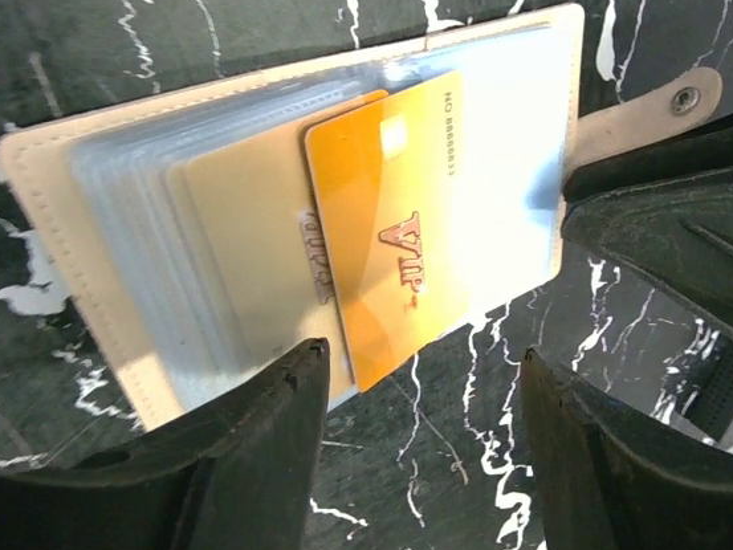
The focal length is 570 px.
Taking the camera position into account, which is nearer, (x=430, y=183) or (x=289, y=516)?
(x=289, y=516)

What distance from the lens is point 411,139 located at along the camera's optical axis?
156 mm

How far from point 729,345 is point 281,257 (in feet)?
1.092

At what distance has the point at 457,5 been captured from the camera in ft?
0.516

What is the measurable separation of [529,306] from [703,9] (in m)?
0.130

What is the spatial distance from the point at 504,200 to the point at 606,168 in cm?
3.8

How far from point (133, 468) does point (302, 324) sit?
9.3 centimetres

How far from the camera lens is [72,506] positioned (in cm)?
4.7

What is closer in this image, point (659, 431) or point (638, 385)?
point (659, 431)

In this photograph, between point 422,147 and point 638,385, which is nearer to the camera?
point 422,147

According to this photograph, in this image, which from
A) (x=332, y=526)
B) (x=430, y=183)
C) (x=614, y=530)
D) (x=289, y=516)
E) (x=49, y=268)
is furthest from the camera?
(x=332, y=526)

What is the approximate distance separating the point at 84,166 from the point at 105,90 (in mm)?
17

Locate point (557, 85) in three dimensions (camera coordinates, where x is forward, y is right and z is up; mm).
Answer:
(177, 61, 60)

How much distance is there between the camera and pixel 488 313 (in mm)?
224

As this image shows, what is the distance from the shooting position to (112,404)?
0.549 feet

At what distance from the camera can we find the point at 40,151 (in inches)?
4.99

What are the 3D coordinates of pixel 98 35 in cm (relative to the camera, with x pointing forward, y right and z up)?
(12.5, -5.5, 4.9)

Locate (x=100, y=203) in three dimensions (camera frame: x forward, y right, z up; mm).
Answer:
(134, -58, 16)

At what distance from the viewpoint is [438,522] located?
0.283m

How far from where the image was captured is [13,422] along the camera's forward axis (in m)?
0.157

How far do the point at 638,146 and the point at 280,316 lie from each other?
5.23 inches

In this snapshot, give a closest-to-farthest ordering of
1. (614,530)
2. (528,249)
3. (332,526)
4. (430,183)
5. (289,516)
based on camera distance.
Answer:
(614,530) → (289,516) → (430,183) → (528,249) → (332,526)

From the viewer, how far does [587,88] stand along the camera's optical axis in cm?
19.3
